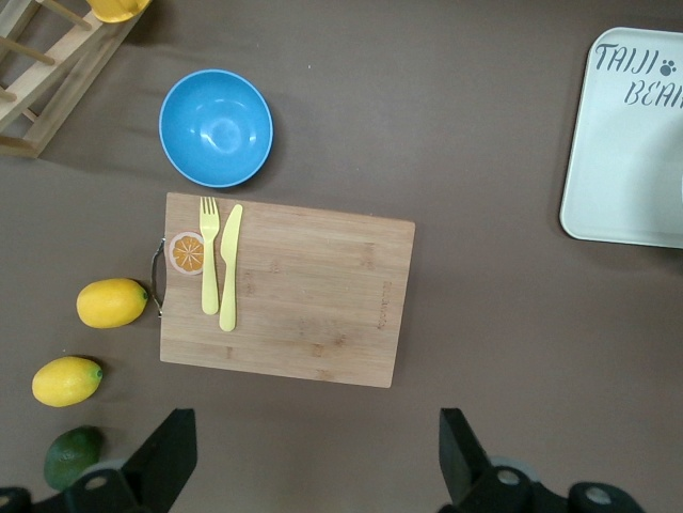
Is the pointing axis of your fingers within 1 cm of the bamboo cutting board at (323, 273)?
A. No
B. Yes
A. No
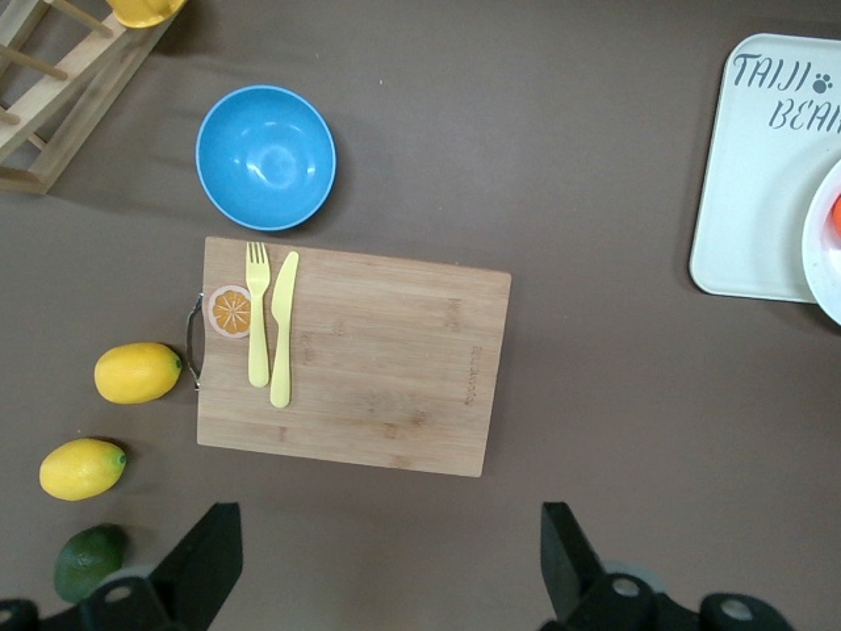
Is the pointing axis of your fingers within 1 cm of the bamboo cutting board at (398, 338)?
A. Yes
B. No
B. No
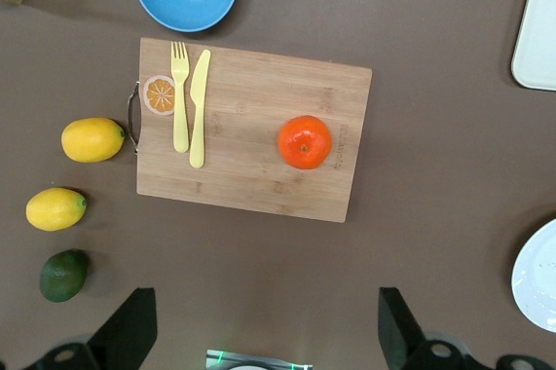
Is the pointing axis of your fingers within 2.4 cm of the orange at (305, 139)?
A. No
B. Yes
A. No
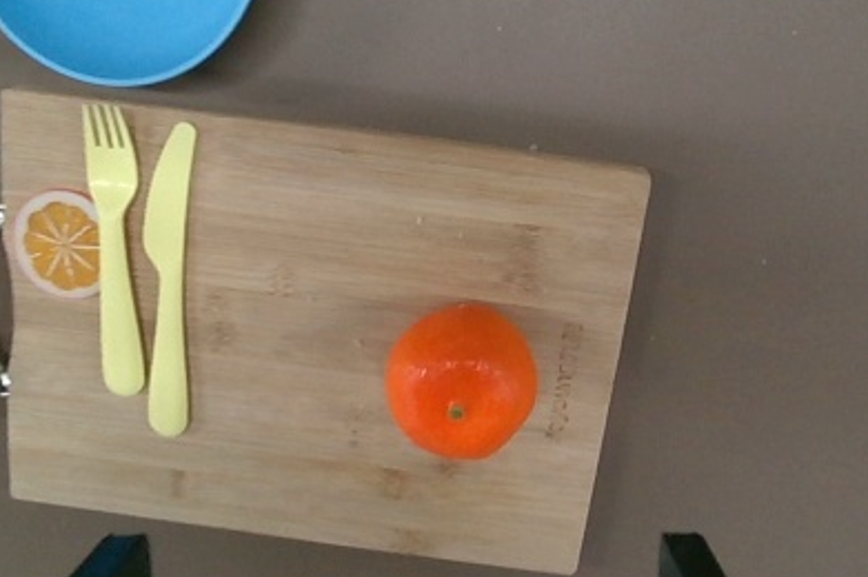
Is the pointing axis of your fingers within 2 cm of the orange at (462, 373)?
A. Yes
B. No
B. No
